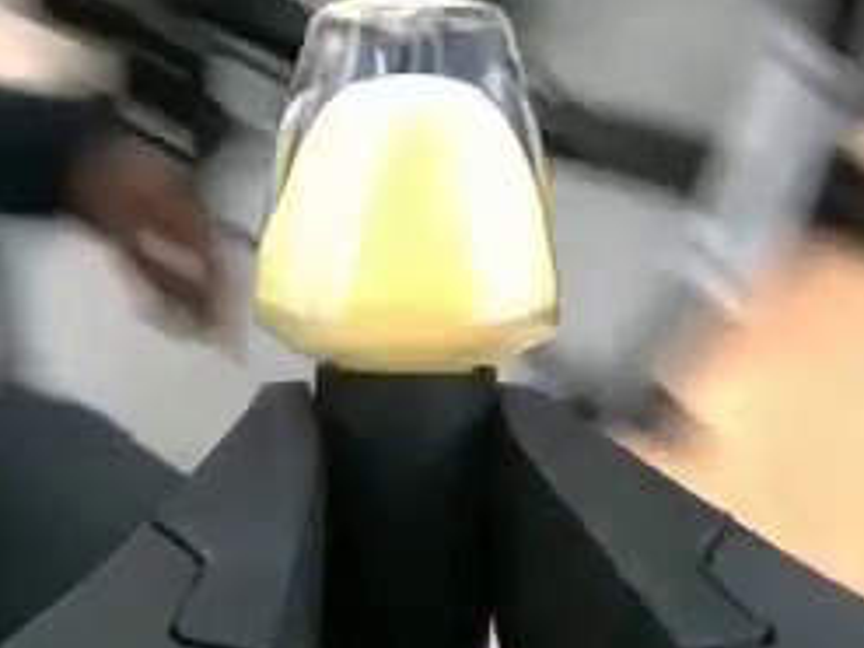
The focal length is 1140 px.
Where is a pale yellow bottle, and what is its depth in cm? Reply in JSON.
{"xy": [404, 285], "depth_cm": 9.4}
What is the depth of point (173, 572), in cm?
6.8
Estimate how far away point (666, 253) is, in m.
0.599
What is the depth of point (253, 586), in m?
0.066
